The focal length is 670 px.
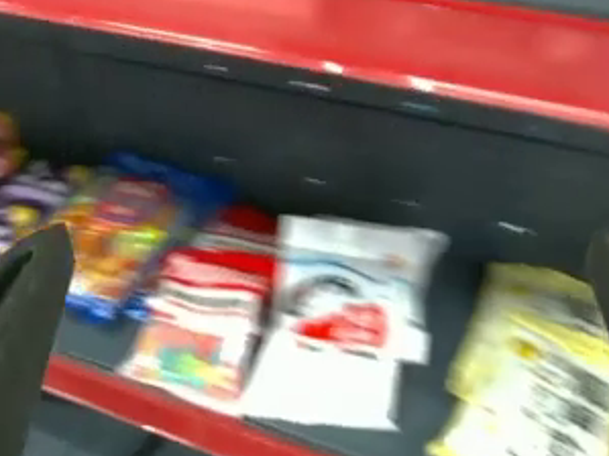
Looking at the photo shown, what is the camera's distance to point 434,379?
2.088 ft

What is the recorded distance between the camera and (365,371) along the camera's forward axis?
2.004 feet

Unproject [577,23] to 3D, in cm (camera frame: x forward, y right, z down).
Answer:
(27.4, 10.8, -8.0)

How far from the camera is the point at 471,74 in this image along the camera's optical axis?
0.962 ft

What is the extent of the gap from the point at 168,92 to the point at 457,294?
39.8 centimetres

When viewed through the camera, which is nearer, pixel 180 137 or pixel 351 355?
pixel 351 355

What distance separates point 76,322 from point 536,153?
0.49 meters

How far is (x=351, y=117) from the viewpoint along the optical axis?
2.335 feet

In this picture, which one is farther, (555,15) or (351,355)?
(351,355)

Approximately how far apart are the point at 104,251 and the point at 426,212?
0.36m

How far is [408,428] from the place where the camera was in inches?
23.40

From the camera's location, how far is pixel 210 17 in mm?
327

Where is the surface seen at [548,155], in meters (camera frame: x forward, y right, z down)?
(0.660, 0.235, -0.068)

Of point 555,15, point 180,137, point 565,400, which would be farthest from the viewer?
point 180,137

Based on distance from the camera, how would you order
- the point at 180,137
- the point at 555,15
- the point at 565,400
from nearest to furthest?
the point at 555,15, the point at 565,400, the point at 180,137

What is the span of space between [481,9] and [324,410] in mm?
408

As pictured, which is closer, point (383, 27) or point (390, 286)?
point (383, 27)

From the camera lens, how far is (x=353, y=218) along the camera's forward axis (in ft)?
2.63

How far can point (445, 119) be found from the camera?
67.2 centimetres

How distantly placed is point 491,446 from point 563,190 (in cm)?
26.9

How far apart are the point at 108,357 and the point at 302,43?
0.45m

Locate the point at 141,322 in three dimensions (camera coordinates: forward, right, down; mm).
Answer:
(687, -169, 100)

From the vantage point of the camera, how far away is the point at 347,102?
2.309 feet
